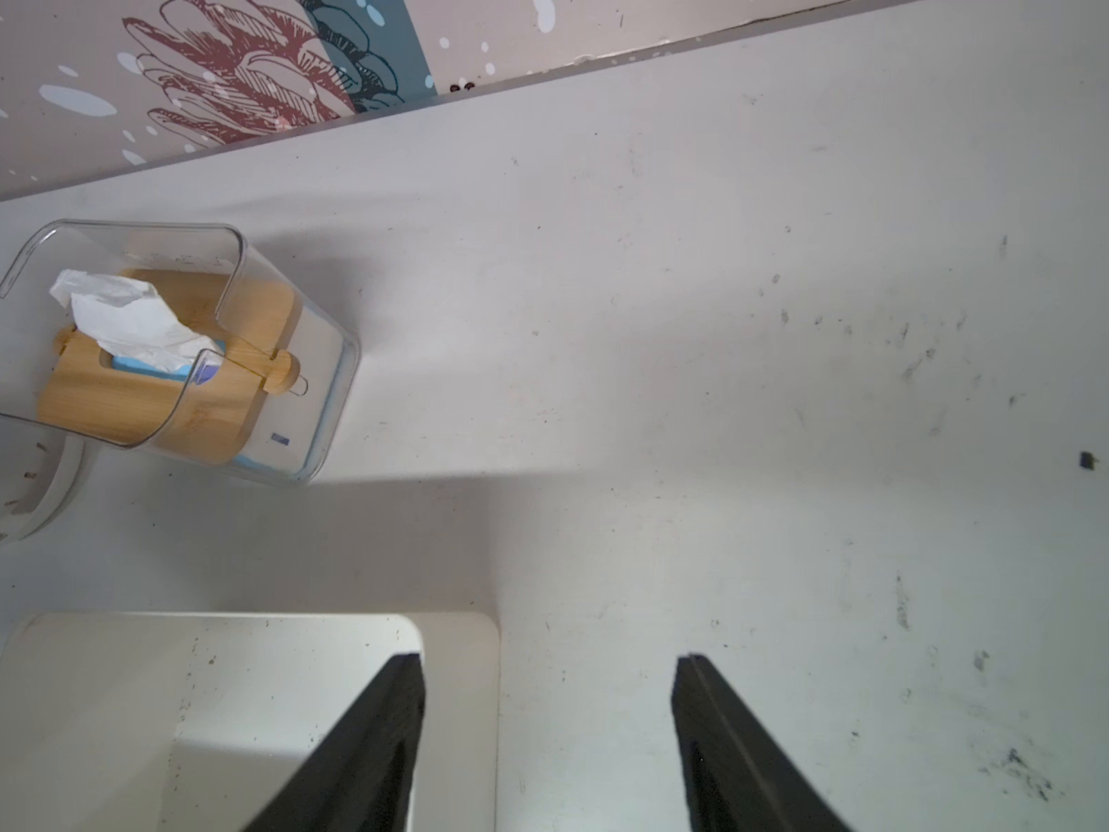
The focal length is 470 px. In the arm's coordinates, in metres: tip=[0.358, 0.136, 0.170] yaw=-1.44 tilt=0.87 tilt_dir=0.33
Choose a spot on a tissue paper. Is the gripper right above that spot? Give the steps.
Tissue paper: at (123, 313)
Spot straight below the gripper: (615, 638)
Offset right in the picture: about -0.237 m
Offset up in the picture: about 0.141 m
Picture right, in the arm's axes = (cos(yaw), sin(yaw)) = (cos(-1.44), sin(-1.44)) = (0.130, -0.991)
Picture up, in the arm's axes = (-sin(yaw), cos(yaw)) = (0.991, 0.130)
Move = offset right * picture right + offset up * picture up = -0.237 * (0.130, -0.991) + 0.141 * (0.991, 0.130) = (0.109, 0.253) m
Goal = tip + move = (0.358, 0.136) + (0.109, 0.253) = (0.467, 0.389) m
Distance to move = sqrt(0.109^2 + 0.253^2) = 0.275 m
Lined up (within 0.02 m)? 0.275 >= 0.02, so no
